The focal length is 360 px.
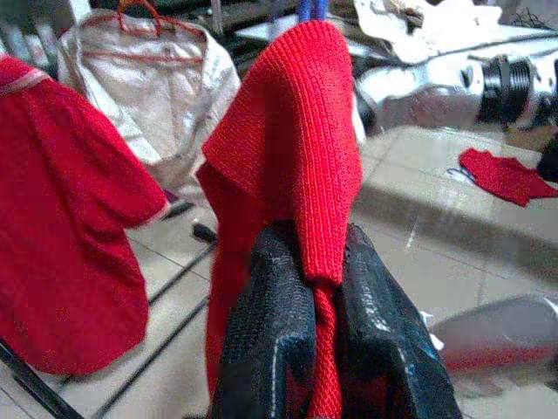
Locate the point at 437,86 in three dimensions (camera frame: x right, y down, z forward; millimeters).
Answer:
(142, -115, 322)

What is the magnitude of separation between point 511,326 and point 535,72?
24.5cm

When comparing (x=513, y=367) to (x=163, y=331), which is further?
(x=163, y=331)

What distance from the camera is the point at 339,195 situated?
0.068 metres

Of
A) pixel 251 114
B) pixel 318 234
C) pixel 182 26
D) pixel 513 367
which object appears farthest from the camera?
pixel 182 26

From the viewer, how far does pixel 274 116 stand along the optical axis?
0.275ft

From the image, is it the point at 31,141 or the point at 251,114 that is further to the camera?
the point at 31,141

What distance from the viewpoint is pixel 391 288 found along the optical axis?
65 mm

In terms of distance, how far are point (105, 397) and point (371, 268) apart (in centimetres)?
99.9

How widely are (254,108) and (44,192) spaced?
0.578 metres

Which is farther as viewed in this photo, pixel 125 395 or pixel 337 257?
pixel 125 395

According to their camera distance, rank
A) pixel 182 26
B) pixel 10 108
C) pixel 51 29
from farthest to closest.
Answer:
pixel 51 29, pixel 182 26, pixel 10 108

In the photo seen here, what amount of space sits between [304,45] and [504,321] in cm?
39.8

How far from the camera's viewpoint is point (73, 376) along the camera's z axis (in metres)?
0.880

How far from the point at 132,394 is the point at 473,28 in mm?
1245

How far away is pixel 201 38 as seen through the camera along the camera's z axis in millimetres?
722

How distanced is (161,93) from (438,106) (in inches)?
23.91

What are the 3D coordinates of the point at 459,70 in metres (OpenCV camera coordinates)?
(0.162, -0.129, 0.320)

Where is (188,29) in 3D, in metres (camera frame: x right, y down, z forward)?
(-0.188, -0.369, 0.708)

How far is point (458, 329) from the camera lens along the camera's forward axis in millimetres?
404

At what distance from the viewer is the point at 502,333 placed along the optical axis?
0.365m

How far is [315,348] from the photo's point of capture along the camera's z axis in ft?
0.193

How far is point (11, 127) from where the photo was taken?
479 mm
